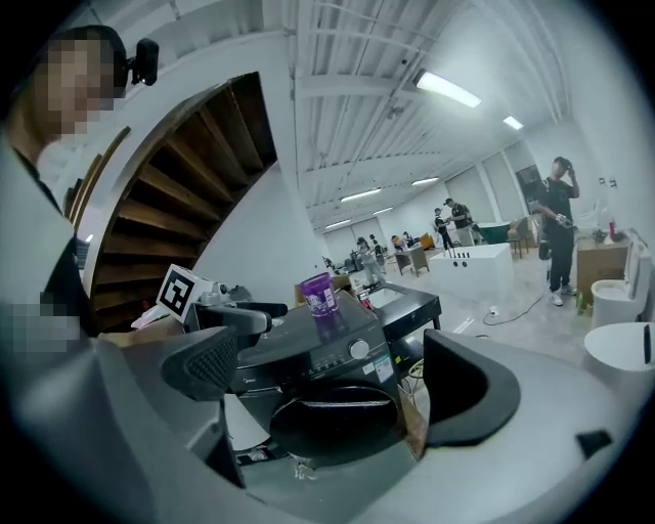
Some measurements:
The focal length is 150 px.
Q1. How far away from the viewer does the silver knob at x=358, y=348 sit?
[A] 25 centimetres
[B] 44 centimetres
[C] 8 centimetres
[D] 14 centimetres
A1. B

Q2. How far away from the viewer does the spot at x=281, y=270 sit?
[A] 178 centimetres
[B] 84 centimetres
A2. A

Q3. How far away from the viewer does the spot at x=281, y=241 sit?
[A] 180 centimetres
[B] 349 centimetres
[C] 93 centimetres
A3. A

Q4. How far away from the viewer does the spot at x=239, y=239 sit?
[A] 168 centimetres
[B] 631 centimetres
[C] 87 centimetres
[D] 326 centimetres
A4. A

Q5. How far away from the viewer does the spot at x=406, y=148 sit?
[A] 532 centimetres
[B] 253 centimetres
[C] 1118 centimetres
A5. B

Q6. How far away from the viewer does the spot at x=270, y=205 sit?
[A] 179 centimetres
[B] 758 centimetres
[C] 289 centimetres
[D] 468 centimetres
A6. A

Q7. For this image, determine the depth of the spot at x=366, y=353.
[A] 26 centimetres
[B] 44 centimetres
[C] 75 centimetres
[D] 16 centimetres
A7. B

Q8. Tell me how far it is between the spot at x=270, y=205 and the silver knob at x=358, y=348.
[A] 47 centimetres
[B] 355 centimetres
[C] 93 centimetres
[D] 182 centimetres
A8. D

